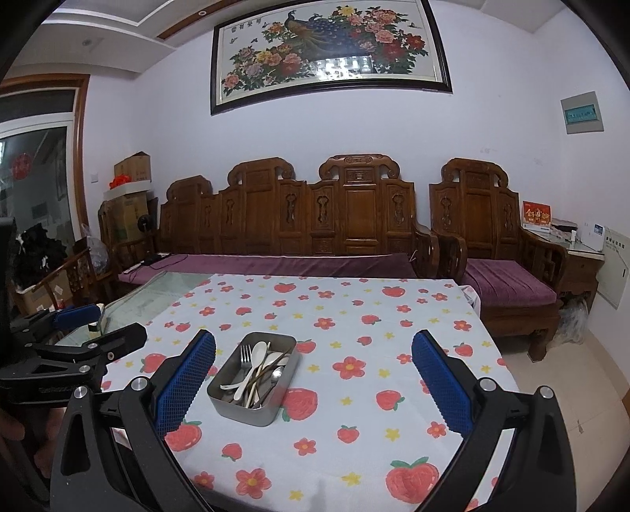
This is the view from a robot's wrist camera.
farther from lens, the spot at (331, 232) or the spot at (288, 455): the spot at (331, 232)
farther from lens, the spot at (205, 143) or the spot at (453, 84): the spot at (205, 143)
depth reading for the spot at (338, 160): 1.5 meters
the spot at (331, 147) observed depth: 1.5 meters
